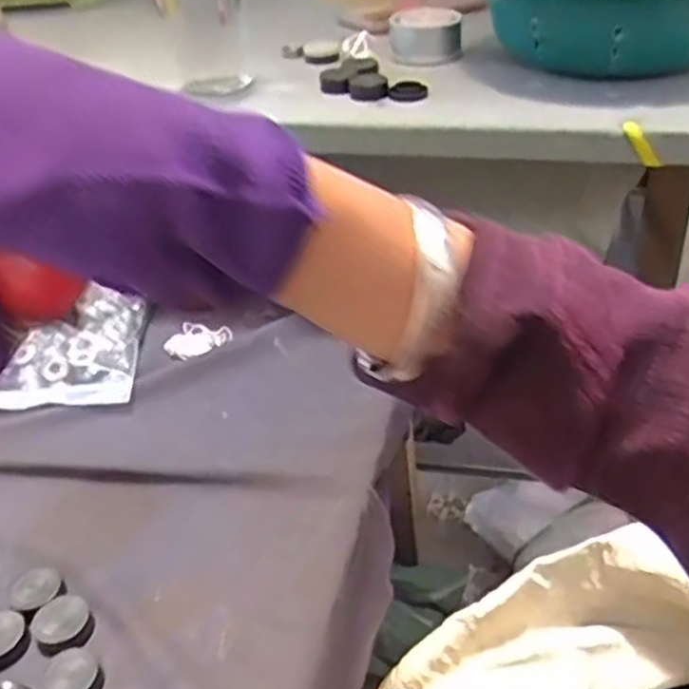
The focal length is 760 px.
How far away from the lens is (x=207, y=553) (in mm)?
504

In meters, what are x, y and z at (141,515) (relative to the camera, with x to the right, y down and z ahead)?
(-0.141, 0.120, 0.537)

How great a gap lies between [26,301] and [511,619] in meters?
0.552

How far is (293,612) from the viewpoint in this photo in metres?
0.463

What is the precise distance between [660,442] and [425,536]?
30.41 inches

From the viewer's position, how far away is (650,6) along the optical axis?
57.1 cm

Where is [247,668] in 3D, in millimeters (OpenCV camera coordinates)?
(-56, 188, 435)

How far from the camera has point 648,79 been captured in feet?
2.119

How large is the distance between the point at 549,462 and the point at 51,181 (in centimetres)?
20.0

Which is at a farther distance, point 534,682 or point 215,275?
point 534,682

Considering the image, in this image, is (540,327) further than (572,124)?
No

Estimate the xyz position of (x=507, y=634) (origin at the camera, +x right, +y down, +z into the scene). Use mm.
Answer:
(144, 258, 651)

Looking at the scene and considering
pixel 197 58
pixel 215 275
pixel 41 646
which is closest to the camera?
pixel 215 275

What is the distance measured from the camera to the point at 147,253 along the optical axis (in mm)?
205

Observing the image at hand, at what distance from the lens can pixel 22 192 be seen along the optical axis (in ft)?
0.606

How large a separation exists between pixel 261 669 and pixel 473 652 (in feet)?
0.938

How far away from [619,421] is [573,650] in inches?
16.99

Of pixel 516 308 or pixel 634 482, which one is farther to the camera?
pixel 634 482

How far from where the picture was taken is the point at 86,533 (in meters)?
0.526

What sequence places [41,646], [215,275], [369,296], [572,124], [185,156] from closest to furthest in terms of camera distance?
1. [185,156]
2. [215,275]
3. [369,296]
4. [41,646]
5. [572,124]

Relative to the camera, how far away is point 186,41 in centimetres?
70.4

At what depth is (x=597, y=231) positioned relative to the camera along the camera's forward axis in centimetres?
82.0

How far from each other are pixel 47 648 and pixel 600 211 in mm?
640
